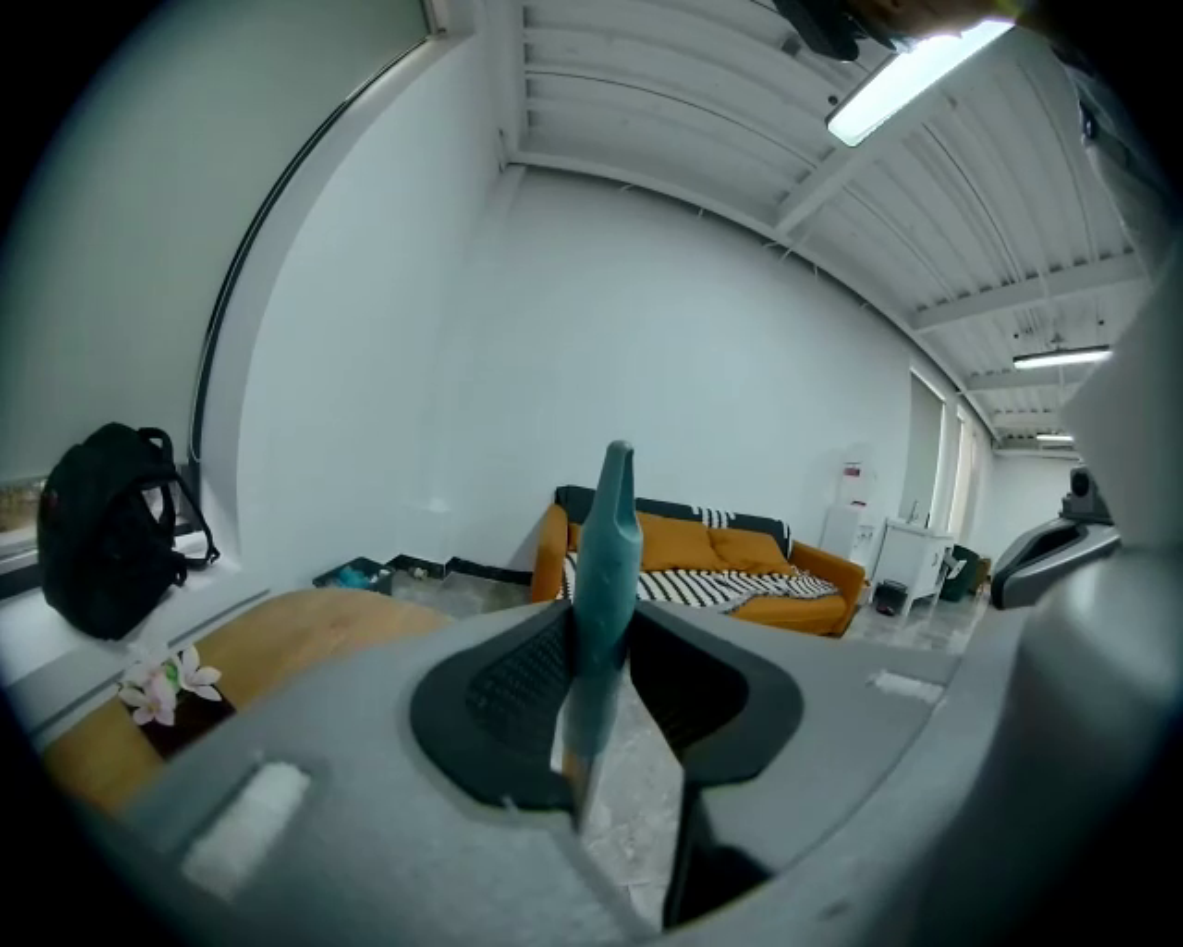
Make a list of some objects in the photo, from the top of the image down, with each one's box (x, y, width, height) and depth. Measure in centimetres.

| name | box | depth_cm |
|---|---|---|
| orange sofa | [532, 503, 333, 133] | 101.9 |
| orange cushion | [638, 512, 88, 60] | 129.0 |
| orange cushion | [708, 529, 85, 46] | 136.6 |
| black white striped blanket | [556, 551, 283, 63] | 106.8 |
| orange cushion | [730, 596, 117, 38] | 101.3 |

